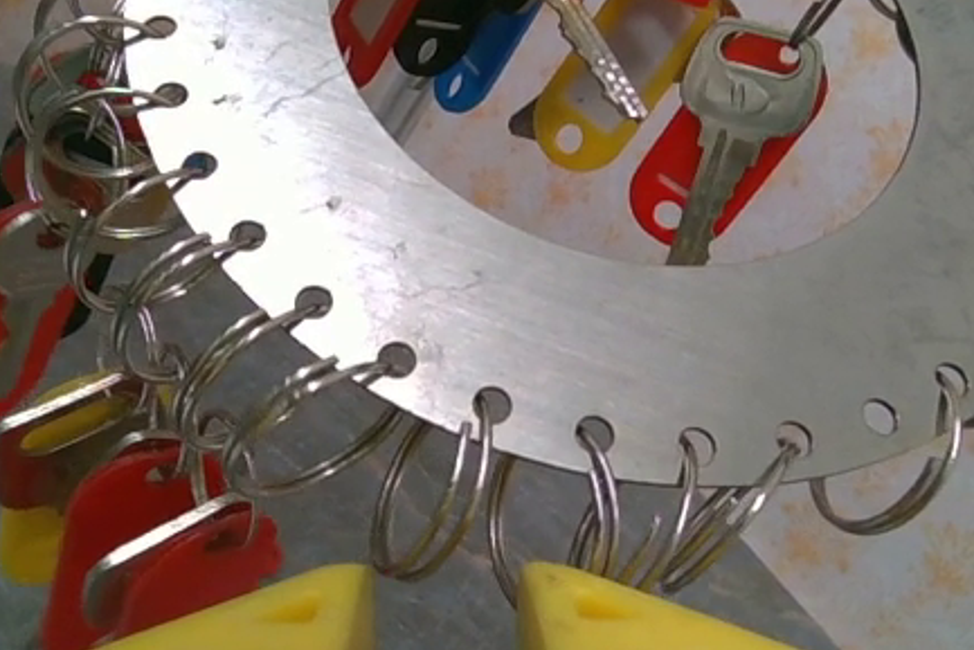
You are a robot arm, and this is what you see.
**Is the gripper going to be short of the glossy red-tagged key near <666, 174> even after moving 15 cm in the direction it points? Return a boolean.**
False

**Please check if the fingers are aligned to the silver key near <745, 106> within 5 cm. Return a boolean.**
False

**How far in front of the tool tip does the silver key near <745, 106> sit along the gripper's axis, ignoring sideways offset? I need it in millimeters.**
91 mm.

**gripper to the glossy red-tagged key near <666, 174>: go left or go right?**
Right.

